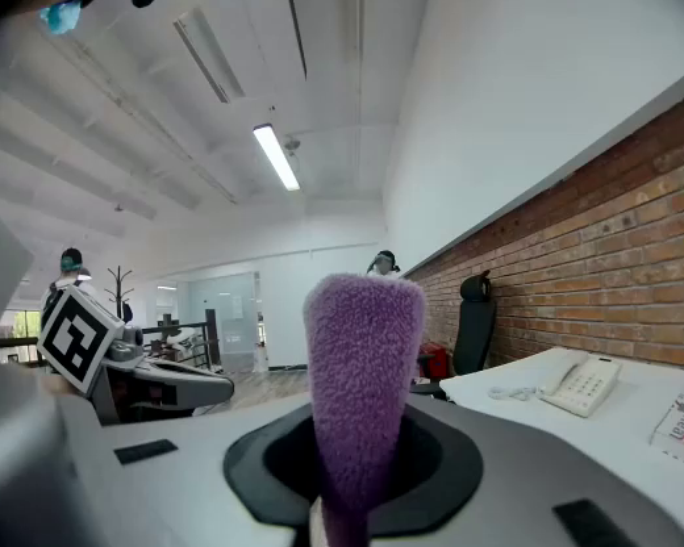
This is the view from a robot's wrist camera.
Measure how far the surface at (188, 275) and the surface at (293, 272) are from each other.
2.59 metres.
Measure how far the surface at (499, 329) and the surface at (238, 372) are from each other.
4.19 metres.
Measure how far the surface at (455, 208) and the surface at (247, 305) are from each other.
3.81 metres.
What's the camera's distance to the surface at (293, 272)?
3.70 metres.
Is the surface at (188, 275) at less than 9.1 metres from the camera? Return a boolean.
True
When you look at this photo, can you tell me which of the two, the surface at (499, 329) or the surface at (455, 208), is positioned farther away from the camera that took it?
The surface at (455, 208).
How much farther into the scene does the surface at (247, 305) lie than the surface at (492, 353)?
2.69 metres.
